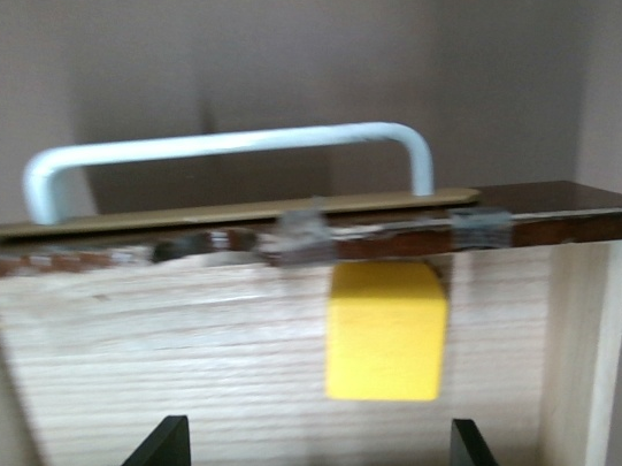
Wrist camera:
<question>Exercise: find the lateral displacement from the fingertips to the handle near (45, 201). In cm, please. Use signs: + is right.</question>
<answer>-12</answer>
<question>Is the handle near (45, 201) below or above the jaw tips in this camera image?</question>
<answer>above</answer>
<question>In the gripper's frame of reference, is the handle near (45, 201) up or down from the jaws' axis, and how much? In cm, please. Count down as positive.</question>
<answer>-8</answer>
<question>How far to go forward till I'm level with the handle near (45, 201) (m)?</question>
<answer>0.03</answer>
